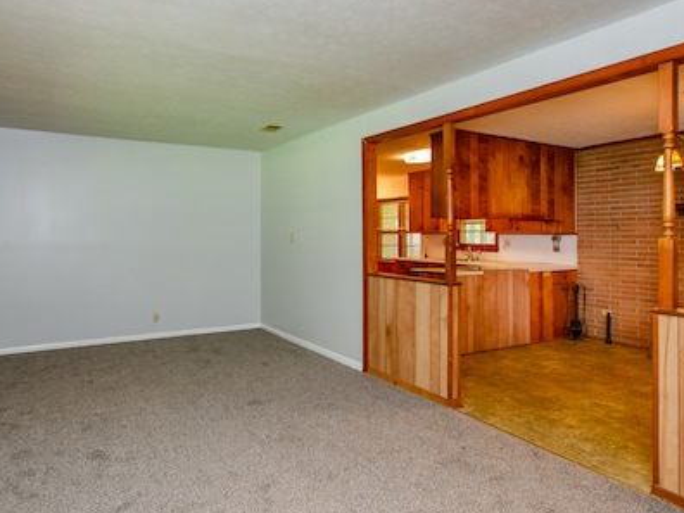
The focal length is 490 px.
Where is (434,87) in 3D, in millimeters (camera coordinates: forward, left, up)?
(3741, -722, 1336)

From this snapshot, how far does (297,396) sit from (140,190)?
3.38 metres

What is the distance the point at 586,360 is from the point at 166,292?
475cm

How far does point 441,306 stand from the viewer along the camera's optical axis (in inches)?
150

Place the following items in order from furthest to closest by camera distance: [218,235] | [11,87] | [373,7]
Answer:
[218,235], [11,87], [373,7]

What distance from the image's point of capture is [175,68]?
322cm

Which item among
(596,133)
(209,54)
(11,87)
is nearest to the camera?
(209,54)

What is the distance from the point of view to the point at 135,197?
575 cm

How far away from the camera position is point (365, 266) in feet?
15.0

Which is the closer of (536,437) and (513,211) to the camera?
(536,437)

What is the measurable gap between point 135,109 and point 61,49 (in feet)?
4.70

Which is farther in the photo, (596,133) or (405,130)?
(596,133)

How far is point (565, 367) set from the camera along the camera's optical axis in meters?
4.80

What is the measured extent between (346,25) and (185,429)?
2.70m

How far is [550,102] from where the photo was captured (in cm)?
386

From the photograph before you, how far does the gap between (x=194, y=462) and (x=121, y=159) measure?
4.06 metres

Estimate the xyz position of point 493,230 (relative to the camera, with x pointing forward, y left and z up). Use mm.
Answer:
(5622, -1730, 316)

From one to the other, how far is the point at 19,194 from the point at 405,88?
4.27 meters

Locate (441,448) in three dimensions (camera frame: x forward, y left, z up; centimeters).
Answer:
(302, -59, -113)

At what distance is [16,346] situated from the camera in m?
5.20

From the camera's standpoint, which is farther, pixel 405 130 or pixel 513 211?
pixel 513 211

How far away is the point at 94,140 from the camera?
18.0ft

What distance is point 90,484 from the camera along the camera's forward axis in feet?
8.39
